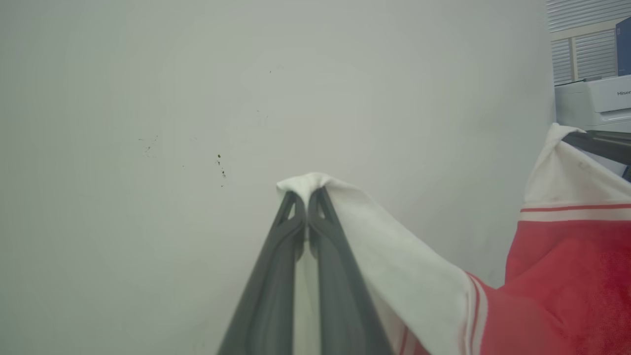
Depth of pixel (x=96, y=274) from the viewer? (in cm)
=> approx. 34.7 centimetres
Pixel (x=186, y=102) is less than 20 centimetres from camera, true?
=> no
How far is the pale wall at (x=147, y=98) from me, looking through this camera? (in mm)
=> approx. 365 millimetres
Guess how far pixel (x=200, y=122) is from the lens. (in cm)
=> approx. 39.3 centimetres
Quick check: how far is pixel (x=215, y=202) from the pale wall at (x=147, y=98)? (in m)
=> approx. 0.195 metres
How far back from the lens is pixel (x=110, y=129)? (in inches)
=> approx. 13.7 inches
